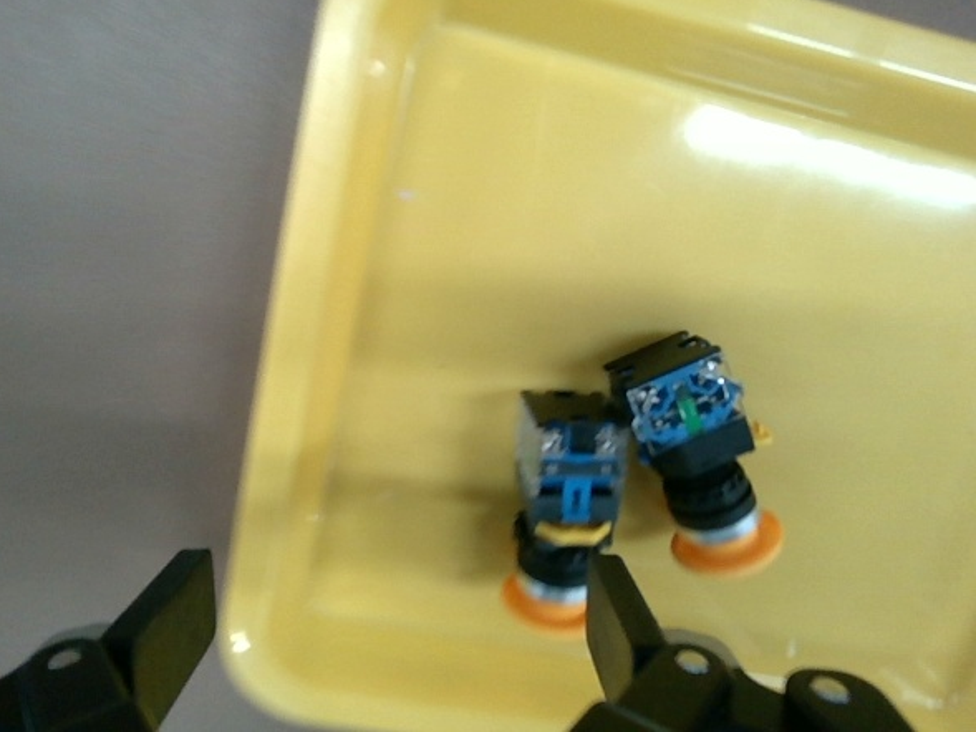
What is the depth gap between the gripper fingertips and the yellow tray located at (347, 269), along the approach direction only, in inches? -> 2.1 inches
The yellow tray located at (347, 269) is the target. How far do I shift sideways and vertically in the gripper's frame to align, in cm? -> left by 2.2 centimeters, then up by 7.6 centimeters
